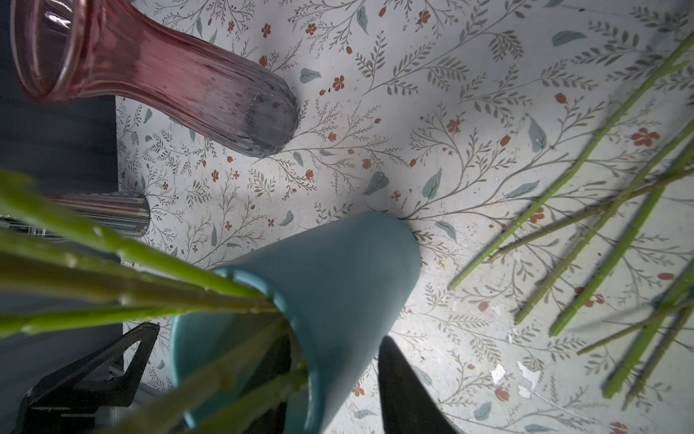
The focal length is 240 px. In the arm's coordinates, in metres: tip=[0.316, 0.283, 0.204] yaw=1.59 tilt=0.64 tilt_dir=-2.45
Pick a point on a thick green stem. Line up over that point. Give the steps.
Thick green stem: pixel (478, 259)
Going straight down, the gripper lands at: (337, 351)
Error right in the picture ≈ 0.065 m
Error up in the picture ≈ 0.013 m
Picture right, in the arm's axes = (cos(yaw), sin(yaw)) = (cos(1.59), sin(1.59)) = (-0.019, 1.000)
Picture up, in the arm's axes = (-sin(yaw), cos(yaw)) = (-1.000, -0.019)
Move = error right × picture right + error up × picture up = 0.065 × (-0.019, 1.000) + 0.013 × (-1.000, -0.019) = (-0.014, 0.065) m
New position = tip + move = (0.316, 0.283) + (-0.014, 0.065) = (0.302, 0.348) m
Length of the move = √((-0.014)² + 0.065²) = 0.066 m
Lined up to begin with (within 0.02 m)? 0.066 ≥ 0.02, so no
